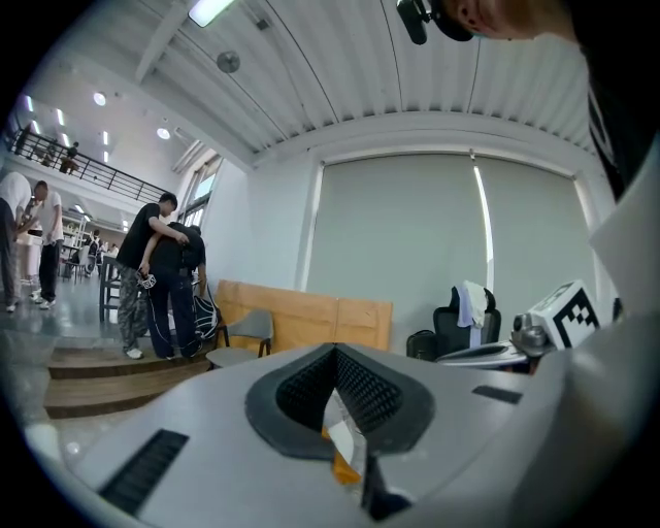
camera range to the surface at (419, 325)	3.8 ft
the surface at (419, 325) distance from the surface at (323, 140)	7.2 ft
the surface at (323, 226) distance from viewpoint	5.3 ft
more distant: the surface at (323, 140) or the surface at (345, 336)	the surface at (323, 140)
